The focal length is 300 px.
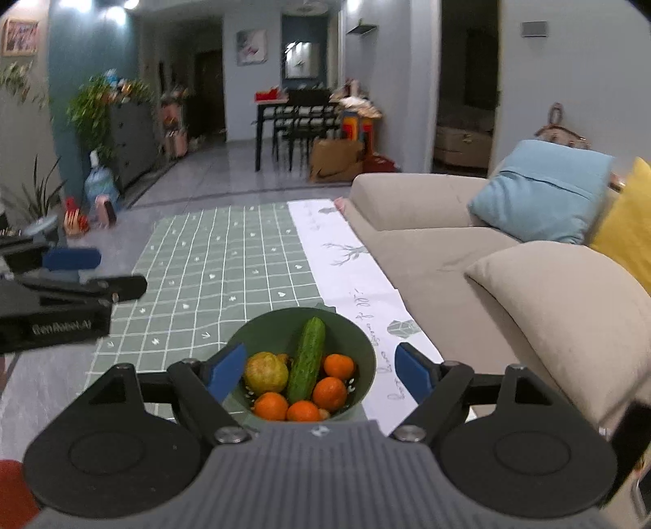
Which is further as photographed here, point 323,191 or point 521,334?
point 323,191

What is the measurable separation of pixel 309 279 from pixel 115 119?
283.8cm

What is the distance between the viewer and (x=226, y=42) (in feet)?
11.787

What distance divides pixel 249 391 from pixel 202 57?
5992mm

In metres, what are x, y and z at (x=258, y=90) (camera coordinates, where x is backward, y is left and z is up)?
(-4.105, 0.974, 2.889)

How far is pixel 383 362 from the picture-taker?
45.7 centimetres

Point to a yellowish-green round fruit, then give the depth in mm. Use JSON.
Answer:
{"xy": [265, 372], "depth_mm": 373}

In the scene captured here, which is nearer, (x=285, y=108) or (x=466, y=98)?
(x=285, y=108)

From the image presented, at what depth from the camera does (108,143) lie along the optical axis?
6.991ft

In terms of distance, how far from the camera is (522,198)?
0.791m

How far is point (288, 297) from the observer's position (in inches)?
23.38

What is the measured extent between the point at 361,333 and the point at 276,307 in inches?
8.27

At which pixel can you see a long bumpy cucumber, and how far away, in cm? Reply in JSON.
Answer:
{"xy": [307, 364], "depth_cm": 39.3}

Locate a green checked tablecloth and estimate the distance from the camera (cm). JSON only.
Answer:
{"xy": [228, 261], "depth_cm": 70.5}

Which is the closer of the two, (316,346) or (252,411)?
(252,411)

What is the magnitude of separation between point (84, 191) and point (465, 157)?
3.896 meters

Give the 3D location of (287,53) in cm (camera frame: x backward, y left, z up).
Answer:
(-399.0, 53.8, 358.7)

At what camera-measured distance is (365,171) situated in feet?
8.221

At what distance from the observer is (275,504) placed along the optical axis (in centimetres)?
3.7

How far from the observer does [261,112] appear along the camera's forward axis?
277.0 centimetres
